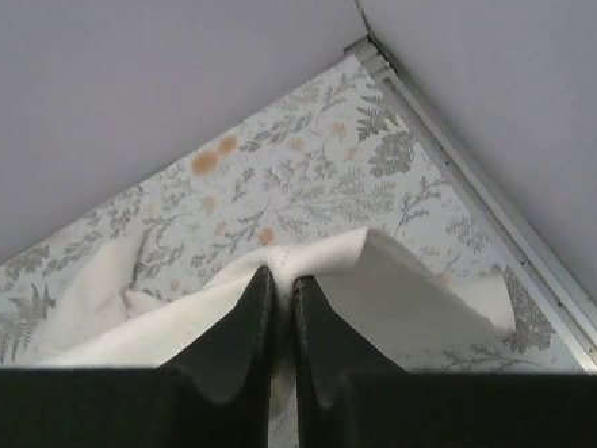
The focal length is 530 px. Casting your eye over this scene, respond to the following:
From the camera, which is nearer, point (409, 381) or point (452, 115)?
point (409, 381)

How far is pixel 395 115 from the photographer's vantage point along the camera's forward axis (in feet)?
2.12

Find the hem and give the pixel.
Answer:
[425,284]

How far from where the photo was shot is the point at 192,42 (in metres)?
0.64

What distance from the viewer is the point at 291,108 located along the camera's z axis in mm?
715

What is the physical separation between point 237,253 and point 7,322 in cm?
35.5

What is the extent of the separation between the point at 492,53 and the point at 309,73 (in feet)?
1.25

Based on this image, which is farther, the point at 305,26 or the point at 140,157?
the point at 140,157

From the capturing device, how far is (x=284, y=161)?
0.68 m

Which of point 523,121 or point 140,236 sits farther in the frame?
point 140,236

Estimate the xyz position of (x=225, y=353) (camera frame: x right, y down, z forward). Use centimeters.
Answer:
(-1.2, 2.1, 8.5)

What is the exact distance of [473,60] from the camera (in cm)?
43.5

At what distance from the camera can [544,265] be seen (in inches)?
20.05

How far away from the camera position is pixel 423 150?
2.009 feet

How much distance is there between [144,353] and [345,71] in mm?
601

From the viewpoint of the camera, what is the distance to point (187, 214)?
2.287ft

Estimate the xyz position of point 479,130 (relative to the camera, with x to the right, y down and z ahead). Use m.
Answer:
(0.179, -0.093, 0.526)

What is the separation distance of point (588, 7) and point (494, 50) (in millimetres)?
131
